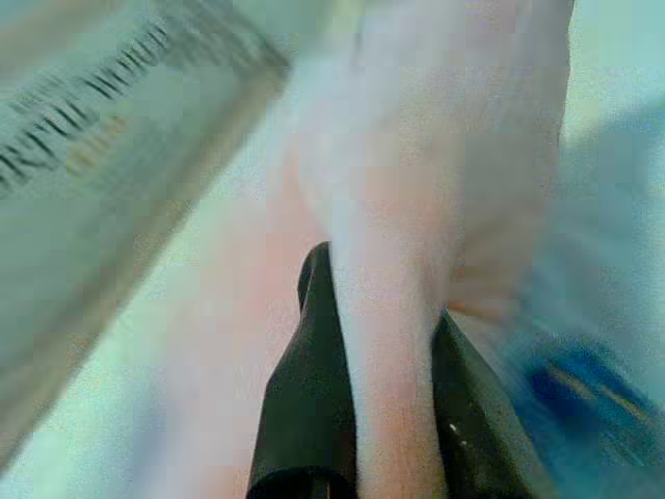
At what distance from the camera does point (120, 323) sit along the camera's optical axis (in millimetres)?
648

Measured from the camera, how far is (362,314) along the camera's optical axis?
64 mm

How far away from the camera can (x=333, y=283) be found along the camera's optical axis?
6.8 centimetres

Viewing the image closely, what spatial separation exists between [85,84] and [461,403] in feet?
3.133

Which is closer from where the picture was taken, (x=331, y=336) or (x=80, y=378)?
(x=331, y=336)

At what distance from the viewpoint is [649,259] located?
236 millimetres

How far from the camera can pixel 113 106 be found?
0.835 metres

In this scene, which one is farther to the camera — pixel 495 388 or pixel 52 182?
pixel 52 182

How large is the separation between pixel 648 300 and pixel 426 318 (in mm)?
219

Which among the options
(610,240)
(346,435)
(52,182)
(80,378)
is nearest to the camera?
(346,435)

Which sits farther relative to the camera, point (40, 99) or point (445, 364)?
point (40, 99)

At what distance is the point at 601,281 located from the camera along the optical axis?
0.798 ft

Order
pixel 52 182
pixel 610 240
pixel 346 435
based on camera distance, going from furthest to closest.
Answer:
pixel 52 182 > pixel 610 240 > pixel 346 435

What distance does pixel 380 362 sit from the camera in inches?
2.39

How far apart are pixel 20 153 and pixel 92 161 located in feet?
0.360

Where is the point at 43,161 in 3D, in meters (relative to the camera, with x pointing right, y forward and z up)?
(-0.487, 0.717, 0.145)

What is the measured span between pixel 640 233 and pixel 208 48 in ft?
3.387

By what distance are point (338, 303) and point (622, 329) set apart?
0.706 ft

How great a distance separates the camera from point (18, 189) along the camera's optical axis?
0.676 meters

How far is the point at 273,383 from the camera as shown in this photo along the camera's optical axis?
6.4 cm

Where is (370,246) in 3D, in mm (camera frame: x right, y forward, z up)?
(6, 69, 0)

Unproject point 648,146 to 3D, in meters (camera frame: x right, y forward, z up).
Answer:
(0.216, 0.288, 0.069)

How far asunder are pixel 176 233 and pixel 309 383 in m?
0.774
